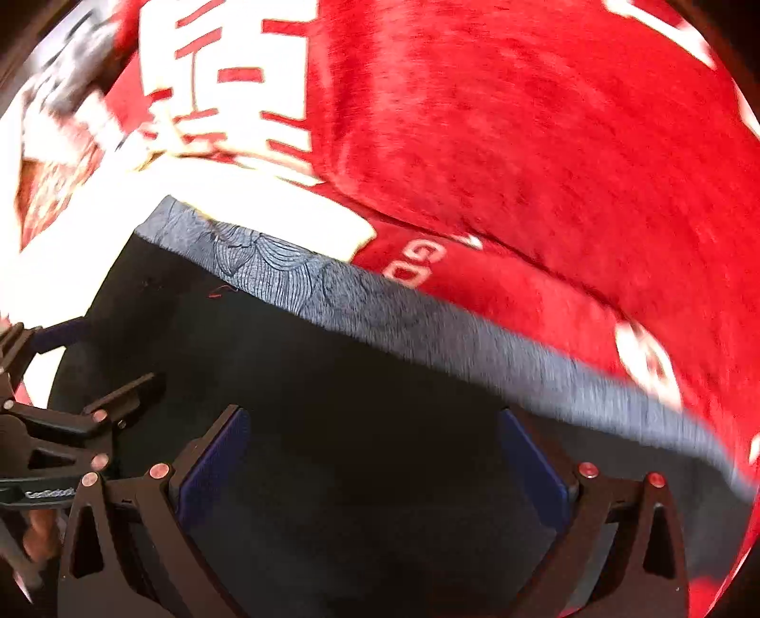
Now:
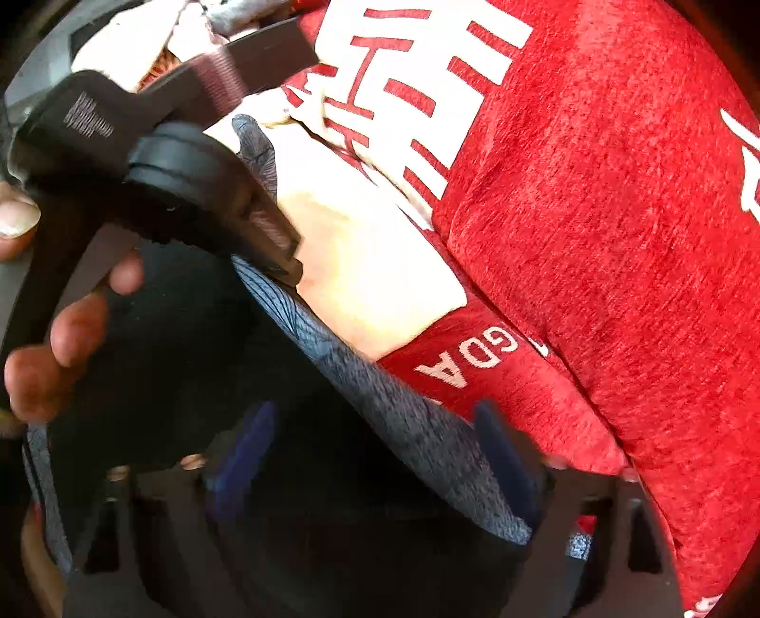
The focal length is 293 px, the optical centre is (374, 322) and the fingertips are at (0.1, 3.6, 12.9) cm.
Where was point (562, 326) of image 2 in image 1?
[479, 209]
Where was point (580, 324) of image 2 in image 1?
[494, 198]
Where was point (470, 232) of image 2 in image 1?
[348, 166]
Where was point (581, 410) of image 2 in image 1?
[541, 283]
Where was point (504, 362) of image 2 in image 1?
[437, 270]
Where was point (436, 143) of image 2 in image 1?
[281, 104]
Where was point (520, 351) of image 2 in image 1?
[450, 253]
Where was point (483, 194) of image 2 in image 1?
[345, 125]
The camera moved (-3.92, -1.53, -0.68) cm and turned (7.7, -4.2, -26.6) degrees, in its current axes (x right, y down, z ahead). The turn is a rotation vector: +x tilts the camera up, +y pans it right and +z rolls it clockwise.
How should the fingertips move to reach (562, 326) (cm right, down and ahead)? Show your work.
Same point in image 1: (479, 209)
Lens distortion: too large to triangulate
Estimated depth ≈ 21.0 cm
Right of the camera ≈ 15.9 cm
Down from the camera ≈ 0.4 cm
From the fingertips = (right, down, depth) - fingertips = (15.9, 0.4, 21.0) - (0.1, 3.6, 12.9) = (15.8, -3.2, 8.1) cm
Between the fingers? no
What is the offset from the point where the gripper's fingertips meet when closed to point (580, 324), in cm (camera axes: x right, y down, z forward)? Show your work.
Same point in image 1: (494, 198)
Lens distortion: too large to triangulate
Estimated depth ≈ 19.2 cm
Right of the camera ≈ 16.5 cm
Down from the camera ≈ 0.1 cm
From the fingertips = (right, down, depth) - fingertips = (16.5, 0.1, 19.2) - (0.1, 3.6, 12.9) = (16.4, -3.5, 6.3) cm
Between the fingers? no
